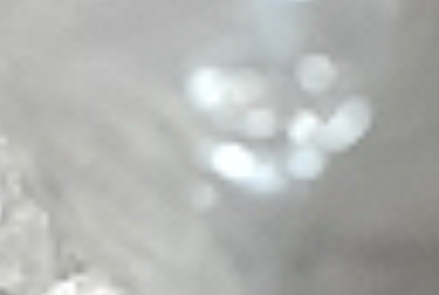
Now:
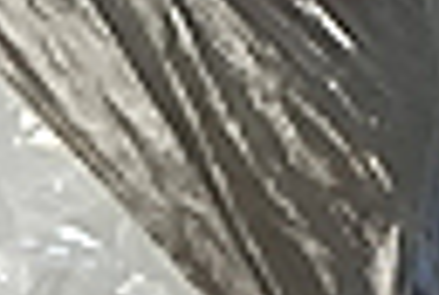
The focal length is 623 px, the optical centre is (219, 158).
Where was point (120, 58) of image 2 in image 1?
out of view
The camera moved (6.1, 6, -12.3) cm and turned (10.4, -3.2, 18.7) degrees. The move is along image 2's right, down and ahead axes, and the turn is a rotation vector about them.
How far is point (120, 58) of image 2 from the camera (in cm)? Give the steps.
In image 1: out of view, so can't triangulate
Depth by eye ≈ 13.1 cm
